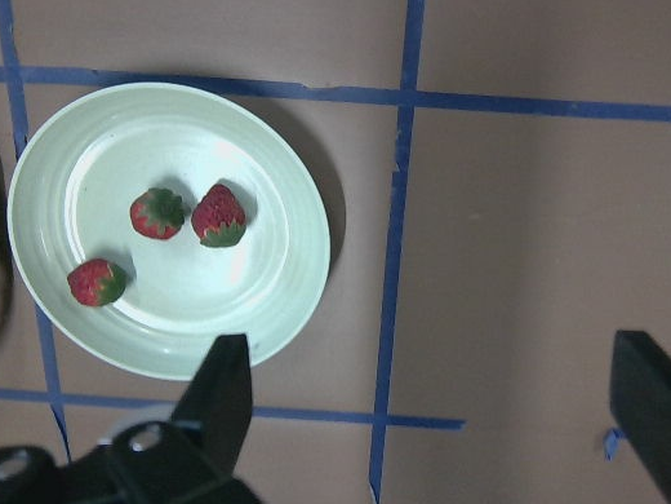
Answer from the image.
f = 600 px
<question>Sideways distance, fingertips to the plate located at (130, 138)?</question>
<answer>171 mm to the left, more or less.</answer>
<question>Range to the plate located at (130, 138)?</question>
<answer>I'd say 366 mm.</answer>
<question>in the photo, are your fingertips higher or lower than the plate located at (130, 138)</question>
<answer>In the photo, the fingertips appear lower than the plate located at (130, 138).</answer>
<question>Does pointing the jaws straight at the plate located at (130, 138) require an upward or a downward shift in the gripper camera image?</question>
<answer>Go up to aim at the plate located at (130, 138).</answer>
